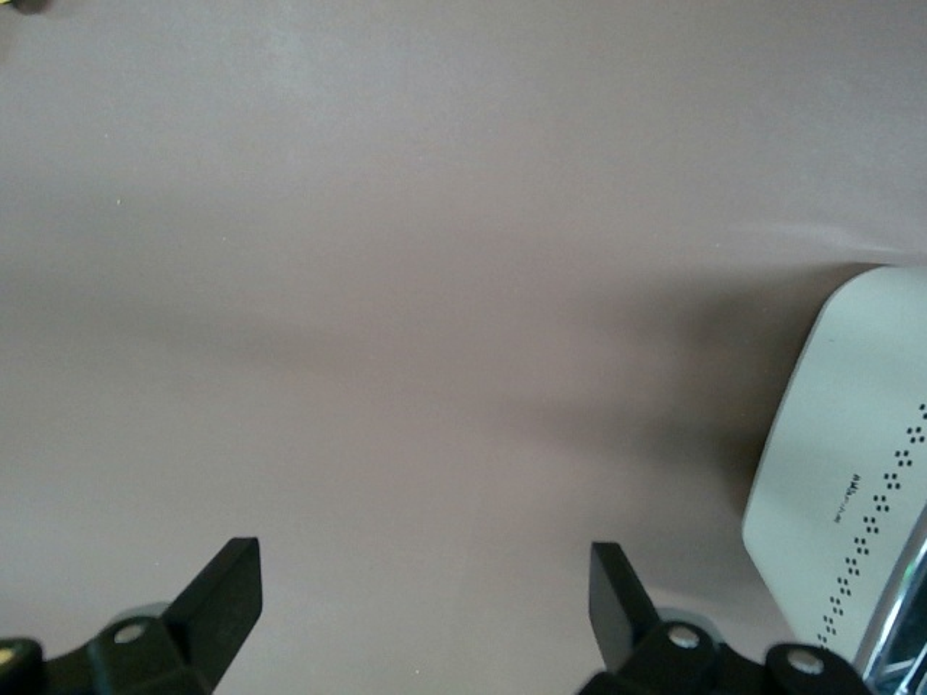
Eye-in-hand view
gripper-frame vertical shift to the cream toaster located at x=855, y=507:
1.6 in down
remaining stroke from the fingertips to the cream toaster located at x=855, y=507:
5.1 in
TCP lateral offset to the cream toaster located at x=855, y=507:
8.7 in right
